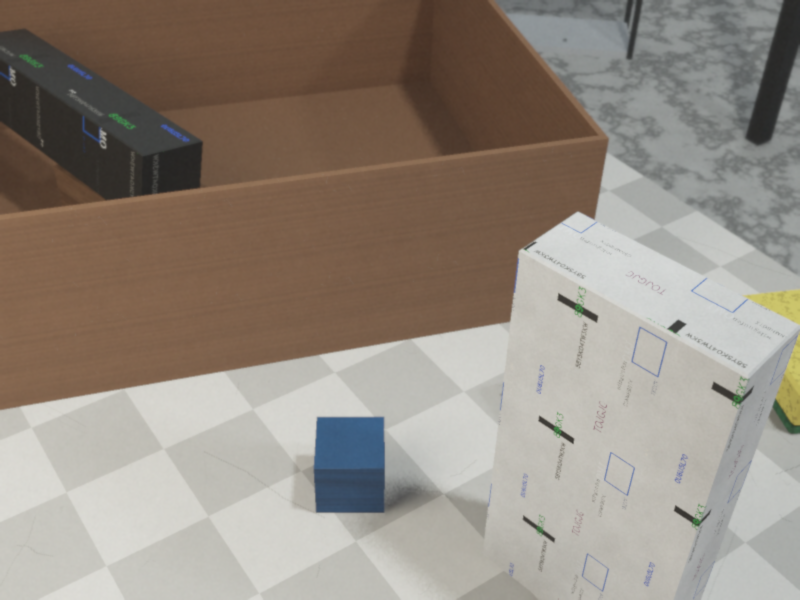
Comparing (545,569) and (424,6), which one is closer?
(545,569)

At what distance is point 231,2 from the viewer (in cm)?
74.0

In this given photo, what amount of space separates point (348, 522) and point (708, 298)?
0.733ft

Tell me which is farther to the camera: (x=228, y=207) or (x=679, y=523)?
(x=228, y=207)

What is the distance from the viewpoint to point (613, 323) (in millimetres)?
343

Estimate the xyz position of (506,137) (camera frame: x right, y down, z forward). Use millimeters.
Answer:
(71, -109, 675)

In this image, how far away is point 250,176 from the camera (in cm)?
71.3

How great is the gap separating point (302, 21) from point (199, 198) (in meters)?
0.319

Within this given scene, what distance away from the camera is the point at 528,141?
0.638 m

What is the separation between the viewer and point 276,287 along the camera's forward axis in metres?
0.538

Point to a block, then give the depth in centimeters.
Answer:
[349,464], 47.2 centimeters

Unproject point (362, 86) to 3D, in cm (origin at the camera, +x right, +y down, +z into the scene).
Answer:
(-3.0, -17.2, 81.3)

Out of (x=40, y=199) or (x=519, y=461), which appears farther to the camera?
(x=40, y=199)

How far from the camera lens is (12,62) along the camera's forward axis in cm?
62.5

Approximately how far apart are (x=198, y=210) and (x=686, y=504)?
0.269 meters

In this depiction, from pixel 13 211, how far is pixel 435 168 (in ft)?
1.043

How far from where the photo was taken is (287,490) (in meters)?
0.502

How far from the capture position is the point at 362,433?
487 mm
